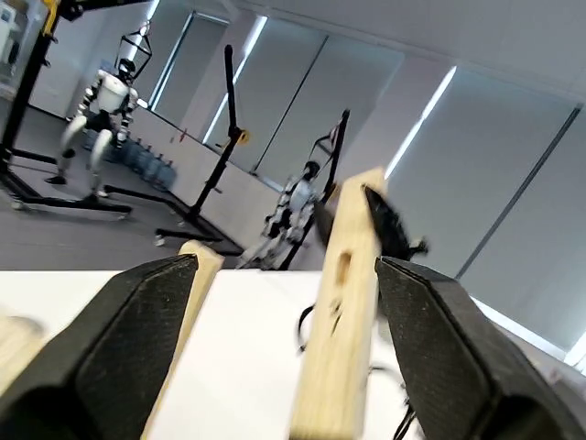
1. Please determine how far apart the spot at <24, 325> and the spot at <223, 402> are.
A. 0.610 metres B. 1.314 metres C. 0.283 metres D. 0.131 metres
C. 0.283 metres
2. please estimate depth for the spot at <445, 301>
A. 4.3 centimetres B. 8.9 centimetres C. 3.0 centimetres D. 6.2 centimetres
D. 6.2 centimetres
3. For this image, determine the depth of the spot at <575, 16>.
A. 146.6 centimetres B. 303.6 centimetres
A. 146.6 centimetres
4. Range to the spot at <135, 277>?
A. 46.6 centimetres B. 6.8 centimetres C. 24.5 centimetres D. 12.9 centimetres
B. 6.8 centimetres
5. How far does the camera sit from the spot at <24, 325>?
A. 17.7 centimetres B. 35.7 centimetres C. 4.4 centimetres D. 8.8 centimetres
B. 35.7 centimetres
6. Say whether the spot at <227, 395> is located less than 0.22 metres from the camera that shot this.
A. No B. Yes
A. No
